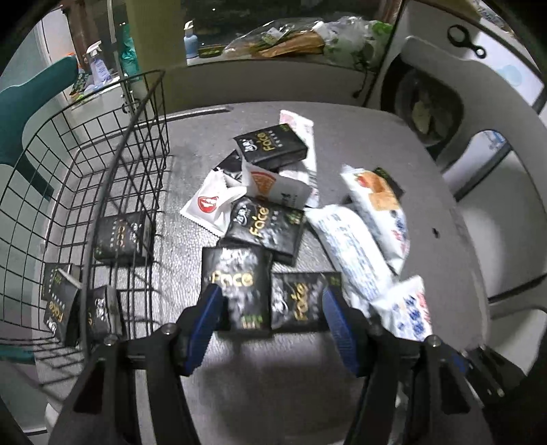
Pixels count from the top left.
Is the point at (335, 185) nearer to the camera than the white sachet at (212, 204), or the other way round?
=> white sachet at (212, 204)
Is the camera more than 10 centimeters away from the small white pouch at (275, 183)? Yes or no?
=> Yes.
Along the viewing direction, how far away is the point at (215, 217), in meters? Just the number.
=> 0.186
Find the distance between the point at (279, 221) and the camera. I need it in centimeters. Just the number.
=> 18.3
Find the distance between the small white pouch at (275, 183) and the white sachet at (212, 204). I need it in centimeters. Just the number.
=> 6.1
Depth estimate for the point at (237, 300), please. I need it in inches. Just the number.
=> 5.4
